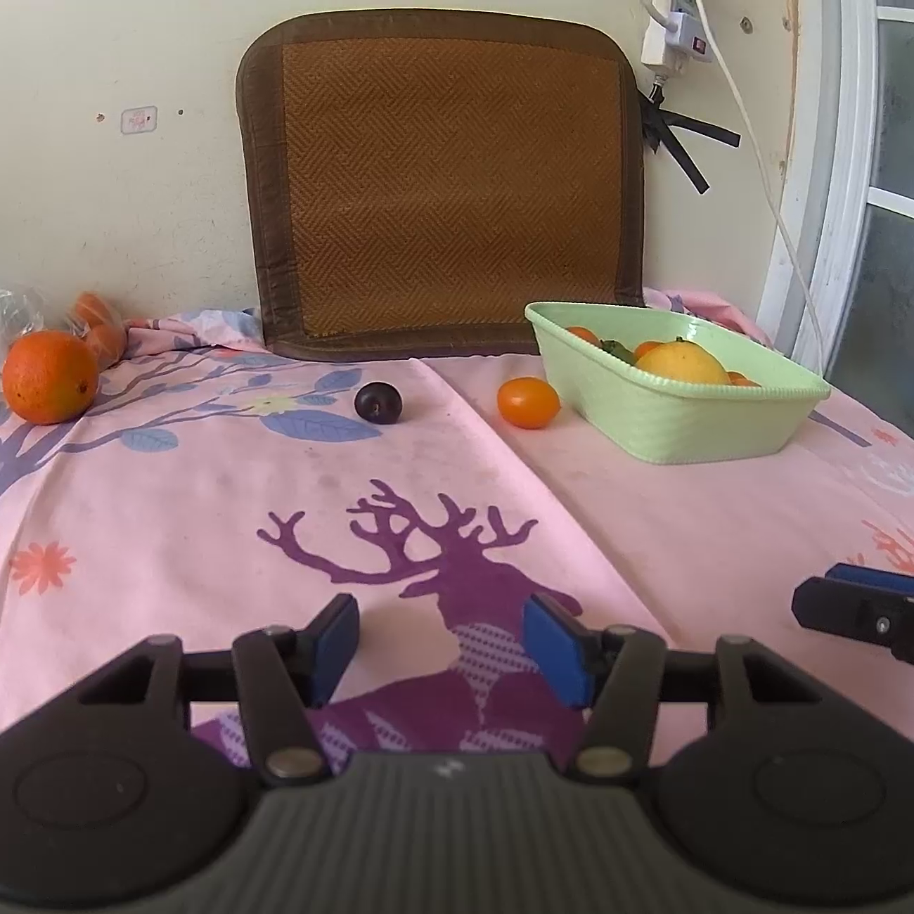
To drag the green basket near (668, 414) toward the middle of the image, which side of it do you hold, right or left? left
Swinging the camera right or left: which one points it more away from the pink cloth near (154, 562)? right
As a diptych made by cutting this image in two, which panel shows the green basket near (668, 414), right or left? right
